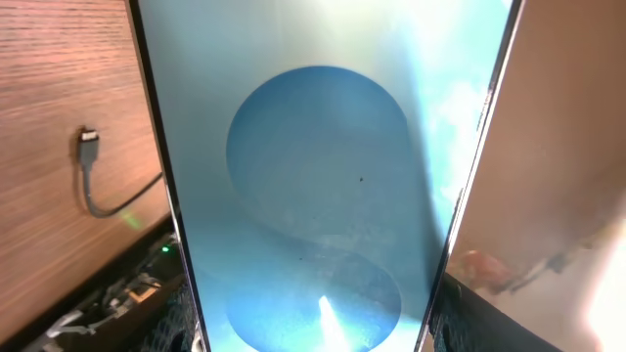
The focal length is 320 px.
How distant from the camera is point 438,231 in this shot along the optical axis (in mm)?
83

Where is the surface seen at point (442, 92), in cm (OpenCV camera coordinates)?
(2.7, -1.8, 6.7)

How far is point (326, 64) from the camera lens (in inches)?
2.57

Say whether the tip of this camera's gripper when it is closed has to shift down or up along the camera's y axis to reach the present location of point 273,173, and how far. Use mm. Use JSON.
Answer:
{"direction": "up", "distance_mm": 35}

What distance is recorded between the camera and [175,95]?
0.068 meters

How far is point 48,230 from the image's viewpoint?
25.1 centimetres

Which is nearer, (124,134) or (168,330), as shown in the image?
(168,330)

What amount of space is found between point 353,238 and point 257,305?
0.037m

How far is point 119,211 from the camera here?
1.127 feet

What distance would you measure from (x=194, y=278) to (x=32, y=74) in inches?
5.37

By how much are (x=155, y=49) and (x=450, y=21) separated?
0.059m

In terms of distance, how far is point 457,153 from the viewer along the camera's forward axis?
0.239 feet

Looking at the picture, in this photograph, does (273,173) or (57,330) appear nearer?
(273,173)

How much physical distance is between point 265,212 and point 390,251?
0.036m

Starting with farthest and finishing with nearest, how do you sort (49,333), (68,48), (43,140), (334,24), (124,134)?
(49,333), (124,134), (43,140), (68,48), (334,24)

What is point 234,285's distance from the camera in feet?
0.299

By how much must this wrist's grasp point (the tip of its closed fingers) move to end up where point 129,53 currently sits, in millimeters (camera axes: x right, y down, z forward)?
(-109, -108, 93)

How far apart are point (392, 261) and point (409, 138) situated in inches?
1.41

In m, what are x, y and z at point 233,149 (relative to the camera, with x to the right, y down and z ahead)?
(-0.019, -0.006, 0.073)

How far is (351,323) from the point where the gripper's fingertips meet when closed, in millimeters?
17

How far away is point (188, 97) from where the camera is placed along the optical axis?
68 mm

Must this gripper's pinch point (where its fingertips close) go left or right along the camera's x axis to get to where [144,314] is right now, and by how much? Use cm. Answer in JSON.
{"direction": "left", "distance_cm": 3.7}

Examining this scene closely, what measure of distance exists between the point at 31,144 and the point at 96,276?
321 mm

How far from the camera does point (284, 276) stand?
0.090m

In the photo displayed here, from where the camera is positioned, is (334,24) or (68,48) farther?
(68,48)

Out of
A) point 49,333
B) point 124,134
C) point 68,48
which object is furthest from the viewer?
point 49,333

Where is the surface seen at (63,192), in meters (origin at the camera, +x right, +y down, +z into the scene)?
(-0.185, 0.011, 0.232)
